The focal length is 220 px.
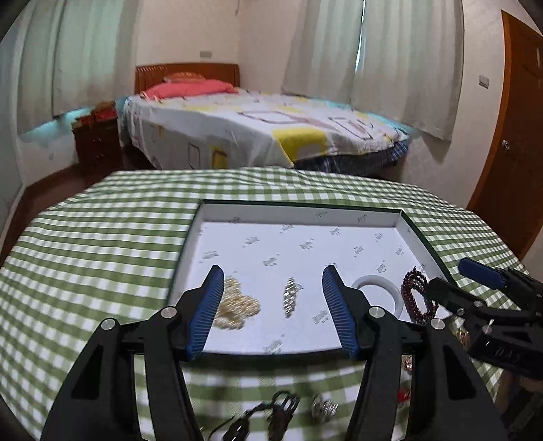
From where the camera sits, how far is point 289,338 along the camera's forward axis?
0.182 metres

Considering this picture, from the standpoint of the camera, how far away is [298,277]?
245 millimetres

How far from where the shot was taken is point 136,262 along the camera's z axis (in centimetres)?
23.2

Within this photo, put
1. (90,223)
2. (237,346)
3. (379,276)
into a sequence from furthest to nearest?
(90,223) > (379,276) > (237,346)

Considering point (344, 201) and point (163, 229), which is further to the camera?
point (344, 201)

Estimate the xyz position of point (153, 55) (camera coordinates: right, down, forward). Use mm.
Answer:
(-1267, -1746, 1547)

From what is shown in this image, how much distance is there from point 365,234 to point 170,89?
2033 mm

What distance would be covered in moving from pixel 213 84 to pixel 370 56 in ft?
4.920

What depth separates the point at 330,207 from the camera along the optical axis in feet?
1.050

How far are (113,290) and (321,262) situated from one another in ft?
0.846

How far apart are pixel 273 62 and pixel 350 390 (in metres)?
2.667

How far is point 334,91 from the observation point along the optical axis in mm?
1597

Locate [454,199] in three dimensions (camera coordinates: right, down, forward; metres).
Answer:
(1.480, -0.161, 1.292)

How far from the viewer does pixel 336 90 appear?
62.30 inches

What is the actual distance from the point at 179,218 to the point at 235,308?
0.609ft

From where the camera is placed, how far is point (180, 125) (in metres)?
0.821

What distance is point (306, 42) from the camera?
5.027 feet

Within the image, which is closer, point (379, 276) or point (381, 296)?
point (381, 296)

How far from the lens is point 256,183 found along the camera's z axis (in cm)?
42.5

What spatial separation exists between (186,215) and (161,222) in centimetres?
4.1

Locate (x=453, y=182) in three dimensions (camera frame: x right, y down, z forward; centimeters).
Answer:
(143.7, -29.7, 125.6)

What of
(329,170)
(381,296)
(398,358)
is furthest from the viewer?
(329,170)

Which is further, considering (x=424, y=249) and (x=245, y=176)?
(x=245, y=176)
